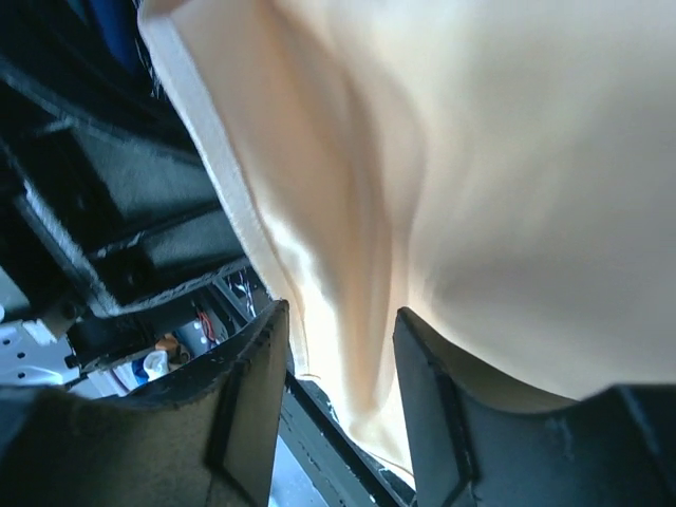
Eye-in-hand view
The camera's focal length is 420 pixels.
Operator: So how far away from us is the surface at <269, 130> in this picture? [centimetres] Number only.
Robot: 12.9
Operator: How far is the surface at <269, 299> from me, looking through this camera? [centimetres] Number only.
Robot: 31.9
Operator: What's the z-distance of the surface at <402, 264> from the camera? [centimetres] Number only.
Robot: 15.6
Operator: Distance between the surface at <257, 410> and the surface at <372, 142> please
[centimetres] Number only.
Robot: 9.1
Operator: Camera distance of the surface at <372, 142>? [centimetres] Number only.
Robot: 13.9
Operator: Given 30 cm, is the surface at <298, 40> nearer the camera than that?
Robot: Yes
